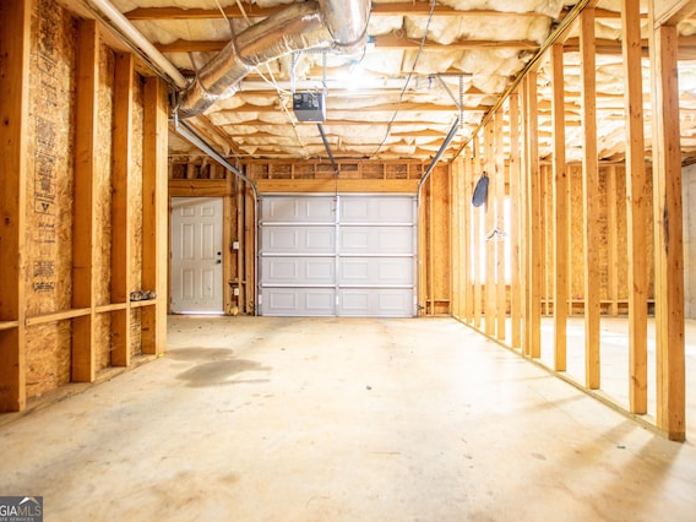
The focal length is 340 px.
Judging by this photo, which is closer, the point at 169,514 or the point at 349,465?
the point at 169,514

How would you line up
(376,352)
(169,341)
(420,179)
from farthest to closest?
1. (420,179)
2. (169,341)
3. (376,352)

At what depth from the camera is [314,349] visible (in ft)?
12.4

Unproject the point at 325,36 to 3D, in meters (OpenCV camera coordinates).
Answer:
(-0.17, -1.71, 2.56)

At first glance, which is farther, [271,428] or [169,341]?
[169,341]

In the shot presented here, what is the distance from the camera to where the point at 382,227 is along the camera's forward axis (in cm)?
676

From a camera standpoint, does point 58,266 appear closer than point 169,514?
No

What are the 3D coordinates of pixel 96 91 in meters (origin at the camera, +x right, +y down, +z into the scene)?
(-1.99, -1.35, 2.74)

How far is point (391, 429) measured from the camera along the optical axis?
1.87 metres

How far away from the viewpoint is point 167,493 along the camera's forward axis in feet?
4.46

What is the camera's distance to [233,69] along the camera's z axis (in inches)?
117

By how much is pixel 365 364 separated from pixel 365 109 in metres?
3.23

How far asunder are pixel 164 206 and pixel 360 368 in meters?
2.59

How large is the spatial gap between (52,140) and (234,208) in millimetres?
4406

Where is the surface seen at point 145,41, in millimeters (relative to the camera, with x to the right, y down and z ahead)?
(-1719, -1873, 2921)

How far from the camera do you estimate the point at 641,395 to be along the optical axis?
6.54ft

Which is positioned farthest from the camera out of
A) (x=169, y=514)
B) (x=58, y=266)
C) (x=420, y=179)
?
(x=420, y=179)

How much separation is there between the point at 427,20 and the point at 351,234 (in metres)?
4.22

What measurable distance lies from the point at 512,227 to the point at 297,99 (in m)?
2.73

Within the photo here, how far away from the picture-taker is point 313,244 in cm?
676

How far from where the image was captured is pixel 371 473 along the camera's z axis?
146 cm

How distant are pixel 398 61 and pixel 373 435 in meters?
3.45

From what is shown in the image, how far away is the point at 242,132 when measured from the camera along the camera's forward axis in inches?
216
